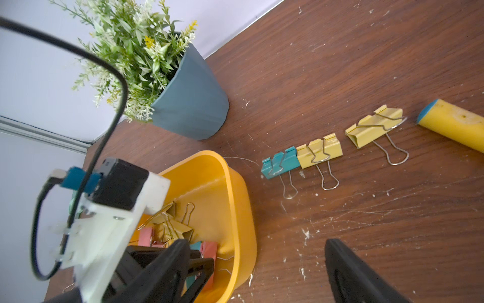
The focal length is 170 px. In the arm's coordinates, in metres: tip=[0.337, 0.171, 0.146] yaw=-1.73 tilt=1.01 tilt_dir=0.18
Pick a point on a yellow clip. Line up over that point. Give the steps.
Yellow clip: at (323, 149)
Going straight down, the gripper lands at: (303, 247)
Gap right in the picture ≈ 0.042 m
Gap up in the picture ≈ 0.100 m
Picture right, in the arm's axes = (cos(yaw), sin(yaw)) = (cos(-1.73), sin(-1.73)) = (-0.159, -0.987)
Picture up, in the arm's axes = (-sin(yaw), cos(yaw)) = (0.987, -0.159)
Move = gap right × picture right + gap up × picture up = 0.042 × (-0.159, -0.987) + 0.100 × (0.987, -0.159) = (0.092, -0.057) m
Target = tip + move = (0.337, 0.171) + (0.092, -0.057) = (0.429, 0.114) m
Distance to move = √(0.092² + (-0.057)²) = 0.108 m
Lined up before the move (within 0.02 m)? 0.108 ≥ 0.02, so no
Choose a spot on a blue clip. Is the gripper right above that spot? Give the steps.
Blue clip: at (284, 161)
Going straight down, the gripper lands at: (303, 247)
Gap right in the picture ≈ -0.006 m
Gap up in the picture ≈ 0.094 m
Picture right, in the arm's axes = (cos(yaw), sin(yaw)) = (cos(-1.73), sin(-1.73)) = (-0.159, -0.987)
Picture up, in the arm's axes = (-sin(yaw), cos(yaw)) = (0.987, -0.159)
Move = gap right × picture right + gap up × picture up = -0.006 × (-0.159, -0.987) + 0.094 × (0.987, -0.159) = (0.094, -0.009) m
Target = tip + move = (0.337, 0.171) + (0.094, -0.009) = (0.431, 0.162) m
Distance to move = √(0.094² + (-0.009)²) = 0.094 m
Lined up (within 0.02 m)? 0.094 ≥ 0.02, so no
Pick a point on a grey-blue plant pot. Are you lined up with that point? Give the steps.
Grey-blue plant pot: at (190, 107)
Going straight down, the gripper lands at: (303, 247)
Gap right in the picture ≈ -0.118 m
Gap up in the picture ≈ 0.167 m
Picture right, in the arm's axes = (cos(yaw), sin(yaw)) = (cos(-1.73), sin(-1.73)) = (-0.159, -0.987)
Picture up, in the arm's axes = (-sin(yaw), cos(yaw)) = (0.987, -0.159)
Move = gap right × picture right + gap up × picture up = -0.118 × (-0.159, -0.987) + 0.167 × (0.987, -0.159) = (0.184, 0.090) m
Target = tip + move = (0.337, 0.171) + (0.184, 0.090) = (0.521, 0.261) m
Distance to move = √(0.184² + 0.090²) = 0.205 m
Lined up (within 0.02 m)? 0.205 ≥ 0.02, so no
